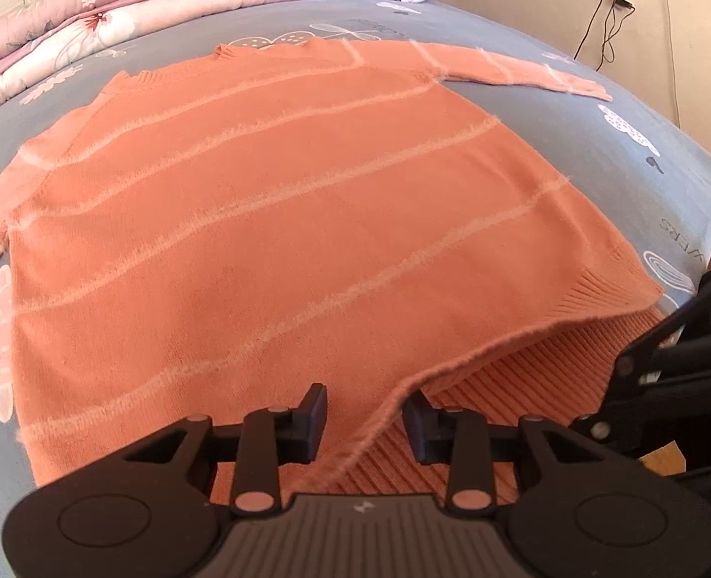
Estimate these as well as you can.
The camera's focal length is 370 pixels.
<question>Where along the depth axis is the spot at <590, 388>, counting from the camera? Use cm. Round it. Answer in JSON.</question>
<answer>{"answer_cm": 18}</answer>
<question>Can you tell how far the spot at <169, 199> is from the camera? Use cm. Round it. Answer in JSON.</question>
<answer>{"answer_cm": 23}</answer>
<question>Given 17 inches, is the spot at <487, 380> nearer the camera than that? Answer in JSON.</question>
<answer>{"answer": true}</answer>
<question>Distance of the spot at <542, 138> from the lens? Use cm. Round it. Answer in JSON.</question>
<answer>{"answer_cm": 36}</answer>
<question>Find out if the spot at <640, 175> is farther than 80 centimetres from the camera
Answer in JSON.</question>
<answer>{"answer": false}</answer>
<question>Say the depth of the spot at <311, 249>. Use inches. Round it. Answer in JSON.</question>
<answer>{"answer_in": 9}</answer>
